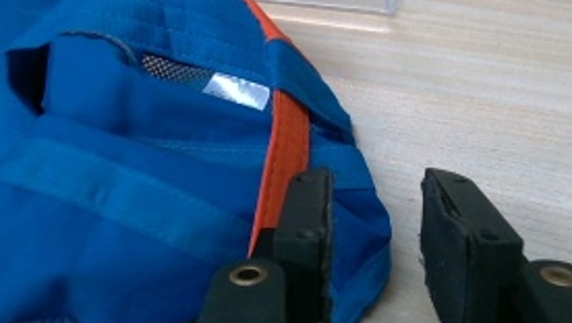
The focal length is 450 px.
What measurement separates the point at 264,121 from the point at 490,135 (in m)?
0.073

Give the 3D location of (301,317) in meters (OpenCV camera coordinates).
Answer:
(0.003, 0.026, 0.075)

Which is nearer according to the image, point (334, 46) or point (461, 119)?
point (461, 119)

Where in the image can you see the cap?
(106,185)

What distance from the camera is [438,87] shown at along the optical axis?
155 mm

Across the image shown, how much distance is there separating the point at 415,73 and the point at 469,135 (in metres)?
0.033

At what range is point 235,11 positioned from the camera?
0.162 metres

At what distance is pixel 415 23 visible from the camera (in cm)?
17.2

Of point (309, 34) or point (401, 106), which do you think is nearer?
point (401, 106)

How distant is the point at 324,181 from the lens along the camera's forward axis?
0.094m

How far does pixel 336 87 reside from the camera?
0.172 meters

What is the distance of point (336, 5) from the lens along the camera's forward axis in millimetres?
187

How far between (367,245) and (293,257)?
0.141 ft

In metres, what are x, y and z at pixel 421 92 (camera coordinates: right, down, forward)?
(0.048, -0.025, 0.157)

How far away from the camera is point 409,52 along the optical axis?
6.57 inches

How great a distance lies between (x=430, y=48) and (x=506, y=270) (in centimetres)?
11.4

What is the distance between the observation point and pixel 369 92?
165 millimetres
